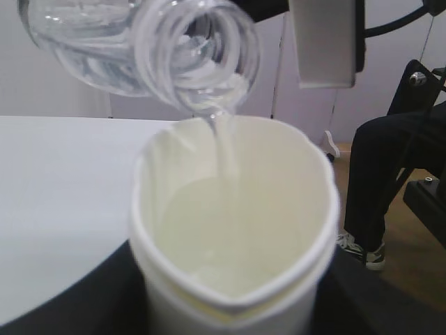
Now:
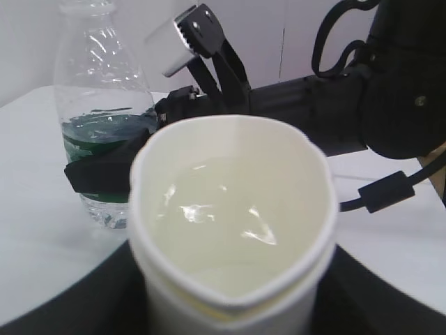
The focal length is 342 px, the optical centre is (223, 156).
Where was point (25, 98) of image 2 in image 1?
out of view
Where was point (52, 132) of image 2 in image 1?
out of view
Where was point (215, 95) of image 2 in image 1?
moved
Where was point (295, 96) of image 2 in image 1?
moved
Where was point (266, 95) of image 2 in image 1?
moved
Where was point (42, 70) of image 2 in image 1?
out of view
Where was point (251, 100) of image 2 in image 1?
moved
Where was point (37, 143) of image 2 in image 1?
out of view
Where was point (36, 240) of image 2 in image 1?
out of view
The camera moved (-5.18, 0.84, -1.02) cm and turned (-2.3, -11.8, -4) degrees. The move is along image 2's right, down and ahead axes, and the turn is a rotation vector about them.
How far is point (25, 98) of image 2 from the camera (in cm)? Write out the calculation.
In image 1: out of view, so can't triangulate
Depth ≈ 54.5 cm
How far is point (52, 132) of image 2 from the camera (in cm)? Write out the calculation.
In image 1: out of view, so can't triangulate
Depth ≈ 44.5 cm
